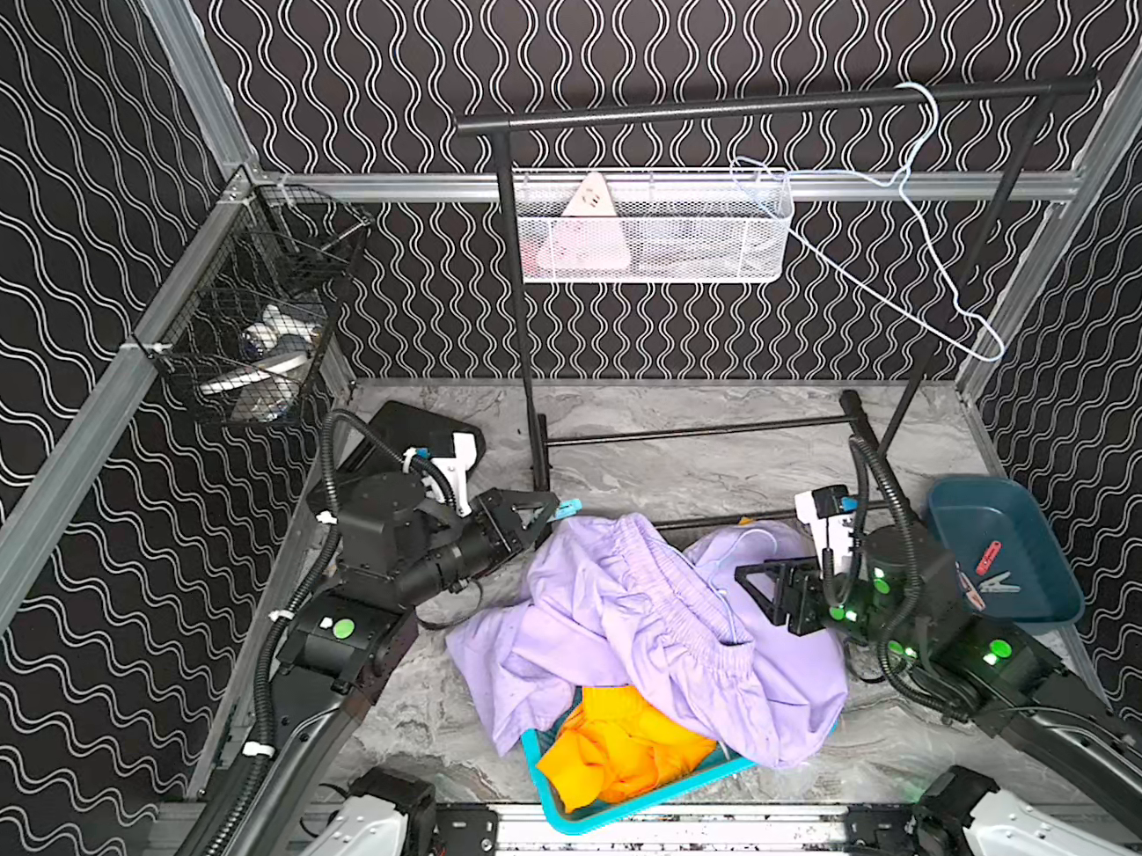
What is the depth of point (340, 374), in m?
1.222
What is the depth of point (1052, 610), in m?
0.936
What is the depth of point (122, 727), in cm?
72.2
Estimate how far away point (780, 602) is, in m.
0.650
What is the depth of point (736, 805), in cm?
79.4
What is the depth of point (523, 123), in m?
0.594
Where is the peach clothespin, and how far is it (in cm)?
(972, 595), 94.3 cm
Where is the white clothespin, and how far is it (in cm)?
(996, 584), 95.9 cm
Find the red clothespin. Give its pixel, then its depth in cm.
(992, 550), 97.7 cm
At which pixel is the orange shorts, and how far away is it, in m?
(614, 744), 0.785 m
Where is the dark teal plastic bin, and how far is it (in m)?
(969, 515), 1.054 m
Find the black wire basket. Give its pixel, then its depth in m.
(238, 334), 0.856 m
